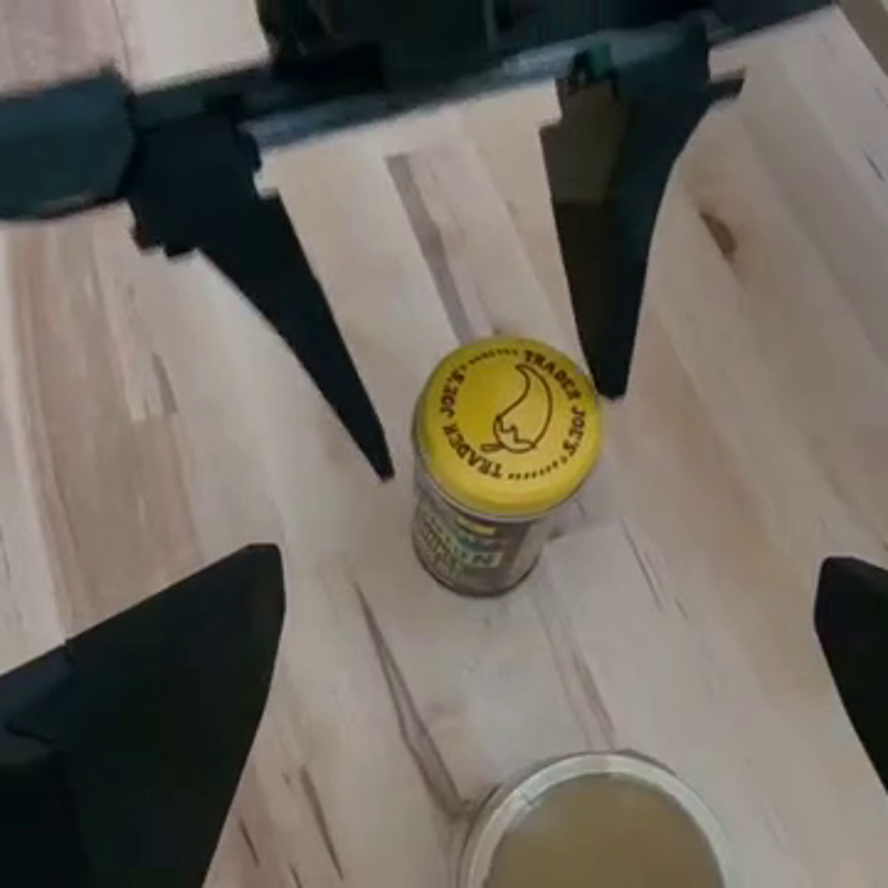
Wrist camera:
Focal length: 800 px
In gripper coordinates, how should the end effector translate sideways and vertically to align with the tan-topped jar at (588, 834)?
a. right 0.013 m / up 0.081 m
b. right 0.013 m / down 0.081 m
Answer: b
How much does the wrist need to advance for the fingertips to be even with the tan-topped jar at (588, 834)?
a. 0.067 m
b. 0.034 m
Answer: b
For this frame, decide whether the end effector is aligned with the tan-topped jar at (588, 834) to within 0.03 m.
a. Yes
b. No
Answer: b
